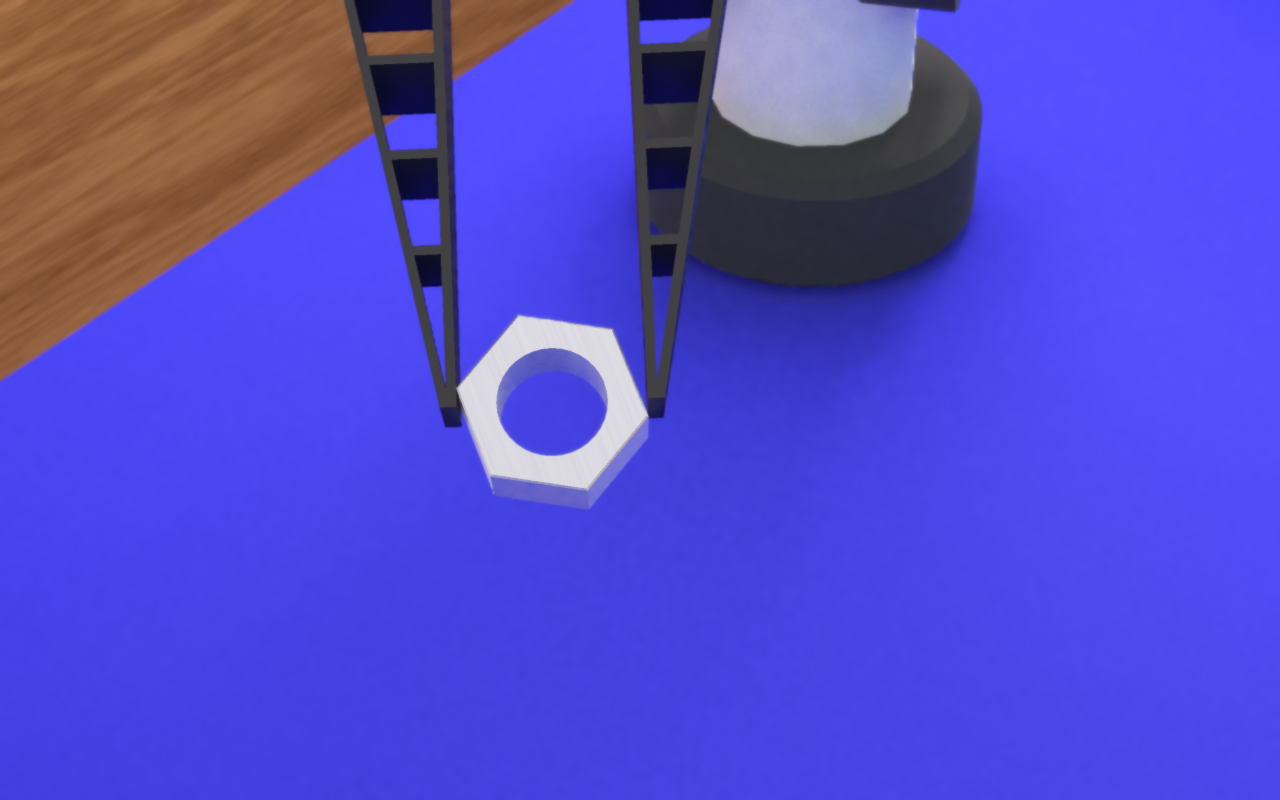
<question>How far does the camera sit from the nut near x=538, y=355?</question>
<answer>16.2 in</answer>
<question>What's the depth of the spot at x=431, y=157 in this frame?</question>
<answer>16.2 in</answer>
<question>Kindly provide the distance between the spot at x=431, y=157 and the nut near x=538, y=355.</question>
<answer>1.4 in</answer>
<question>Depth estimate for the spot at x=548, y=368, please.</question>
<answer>16.5 in</answer>
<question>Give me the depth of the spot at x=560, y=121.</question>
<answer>30.7 in</answer>
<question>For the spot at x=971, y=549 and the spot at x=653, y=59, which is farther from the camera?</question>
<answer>the spot at x=971, y=549</answer>
